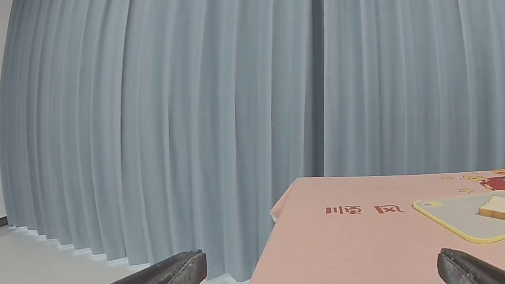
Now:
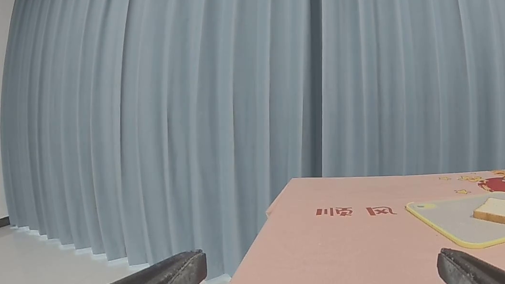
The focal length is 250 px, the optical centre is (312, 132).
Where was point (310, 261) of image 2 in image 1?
[326, 258]
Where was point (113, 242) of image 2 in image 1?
[113, 242]
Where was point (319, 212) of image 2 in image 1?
[329, 210]
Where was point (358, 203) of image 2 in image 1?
[366, 202]
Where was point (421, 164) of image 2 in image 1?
[421, 164]
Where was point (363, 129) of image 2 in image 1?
[364, 129]
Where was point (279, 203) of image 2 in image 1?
[287, 202]
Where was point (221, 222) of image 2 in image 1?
[222, 222]
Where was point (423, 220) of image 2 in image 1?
[430, 218]
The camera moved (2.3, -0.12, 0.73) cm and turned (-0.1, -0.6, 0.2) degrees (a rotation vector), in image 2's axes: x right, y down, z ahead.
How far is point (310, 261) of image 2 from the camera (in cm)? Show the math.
Same point in image 1: (326, 258)
Lens distortion: too large to triangulate
Estimated depth ≈ 26.5 cm
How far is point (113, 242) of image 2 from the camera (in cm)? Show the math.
Same point in image 1: (113, 242)
Lens distortion: too large to triangulate
Estimated depth ≈ 132.4 cm
